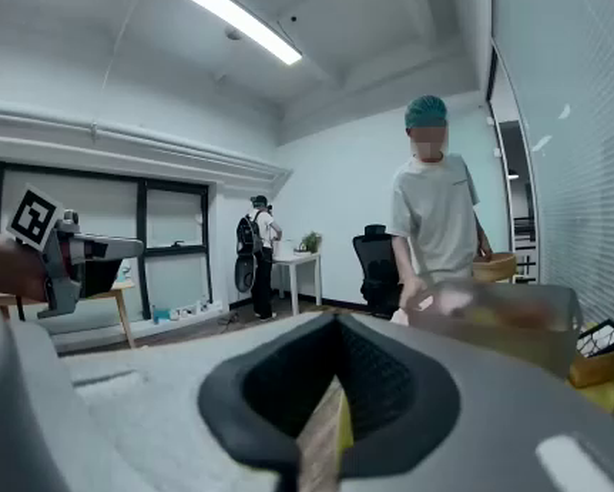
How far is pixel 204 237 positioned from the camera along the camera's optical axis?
3.28 metres

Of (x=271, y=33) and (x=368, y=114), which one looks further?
(x=368, y=114)

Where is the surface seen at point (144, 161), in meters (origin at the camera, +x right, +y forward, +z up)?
(-1.996, 2.183, 0.918)

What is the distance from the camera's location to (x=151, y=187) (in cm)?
258.6

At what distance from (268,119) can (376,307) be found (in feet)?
11.17

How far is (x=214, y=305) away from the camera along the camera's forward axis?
329.2 centimetres

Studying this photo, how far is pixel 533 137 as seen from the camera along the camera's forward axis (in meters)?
0.68

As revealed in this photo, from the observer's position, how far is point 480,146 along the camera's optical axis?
5.251 feet

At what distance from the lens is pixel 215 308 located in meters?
3.23

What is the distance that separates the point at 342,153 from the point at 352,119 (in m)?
0.51

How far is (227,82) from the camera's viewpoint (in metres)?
2.65

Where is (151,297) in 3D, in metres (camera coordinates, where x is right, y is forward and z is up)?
(-2.172, 2.757, -0.773)

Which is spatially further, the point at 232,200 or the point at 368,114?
the point at 232,200

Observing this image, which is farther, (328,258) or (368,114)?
(328,258)

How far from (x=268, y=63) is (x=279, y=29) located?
72.5cm

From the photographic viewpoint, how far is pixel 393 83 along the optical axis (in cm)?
211.1

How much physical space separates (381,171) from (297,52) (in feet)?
5.43

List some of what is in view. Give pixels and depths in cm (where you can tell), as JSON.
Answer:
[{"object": "white shirt", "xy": [436, 214], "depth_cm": 87.5}, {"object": "basket", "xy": [522, 321]}]
